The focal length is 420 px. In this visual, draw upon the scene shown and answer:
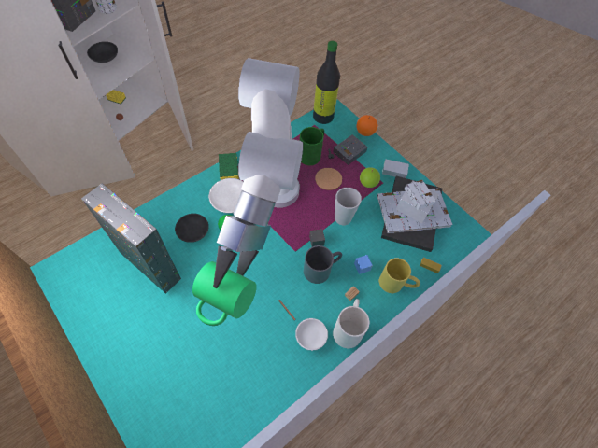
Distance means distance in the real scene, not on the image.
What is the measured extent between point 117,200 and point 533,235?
1941 mm

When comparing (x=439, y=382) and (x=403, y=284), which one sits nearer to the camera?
(x=403, y=284)

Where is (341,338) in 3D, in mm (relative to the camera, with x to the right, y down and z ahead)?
(107, 288, 1064)

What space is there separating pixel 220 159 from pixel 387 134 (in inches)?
51.49

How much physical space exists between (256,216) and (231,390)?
0.504 meters

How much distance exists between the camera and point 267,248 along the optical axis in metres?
1.251

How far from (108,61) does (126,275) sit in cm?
142.4

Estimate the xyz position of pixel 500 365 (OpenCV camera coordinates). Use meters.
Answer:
(0.840, 0.591, 1.767)

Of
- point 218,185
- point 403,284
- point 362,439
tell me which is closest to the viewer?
point 403,284

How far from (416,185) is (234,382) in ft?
2.442

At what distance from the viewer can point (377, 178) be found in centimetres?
133.4

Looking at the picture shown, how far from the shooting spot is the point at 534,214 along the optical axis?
7.093 feet

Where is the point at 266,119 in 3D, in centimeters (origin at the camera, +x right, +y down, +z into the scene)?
(-6.1, -19.7, 80.2)

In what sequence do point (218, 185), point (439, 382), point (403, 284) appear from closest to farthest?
1. point (403, 284)
2. point (218, 185)
3. point (439, 382)

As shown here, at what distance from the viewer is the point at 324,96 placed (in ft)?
4.605

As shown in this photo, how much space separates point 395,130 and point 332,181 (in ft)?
3.914

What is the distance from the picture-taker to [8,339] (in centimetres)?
75.5

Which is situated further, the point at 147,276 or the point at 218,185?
the point at 218,185

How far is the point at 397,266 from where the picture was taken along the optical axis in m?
1.191

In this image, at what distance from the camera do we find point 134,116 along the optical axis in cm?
237.0

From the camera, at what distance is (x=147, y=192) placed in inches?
83.60

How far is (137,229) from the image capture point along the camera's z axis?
94.3 centimetres

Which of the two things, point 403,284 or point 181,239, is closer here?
point 403,284
